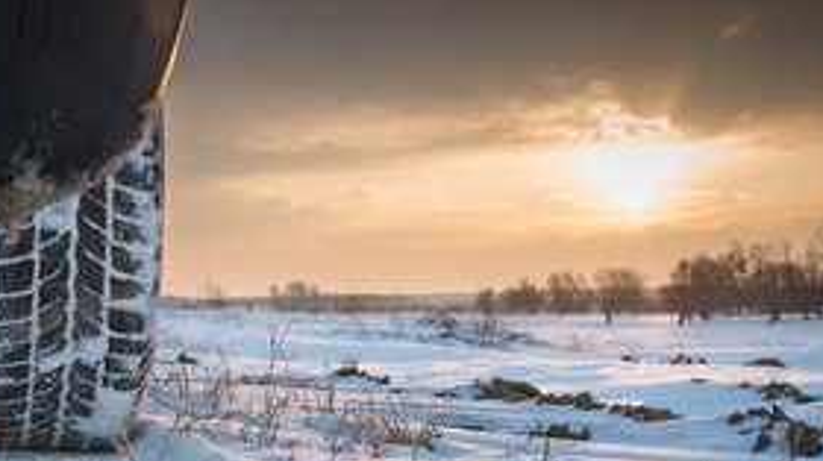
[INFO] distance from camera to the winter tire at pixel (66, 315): 93.1 centimetres.
